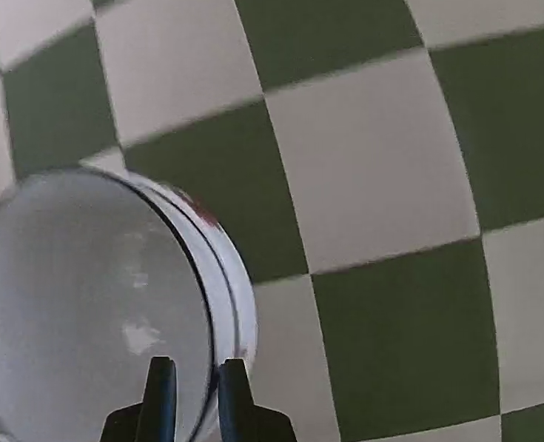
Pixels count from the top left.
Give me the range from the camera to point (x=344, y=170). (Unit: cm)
About 19.4 centimetres from the camera.
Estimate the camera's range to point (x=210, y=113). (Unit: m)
0.207 metres from the camera.
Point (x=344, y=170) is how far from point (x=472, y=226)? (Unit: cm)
Close to 6.0 centimetres.
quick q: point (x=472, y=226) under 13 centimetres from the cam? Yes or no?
No
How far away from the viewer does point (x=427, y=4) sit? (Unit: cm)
It's about 18.3 centimetres away.
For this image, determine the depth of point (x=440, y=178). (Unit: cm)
Roughly 18.4 centimetres.
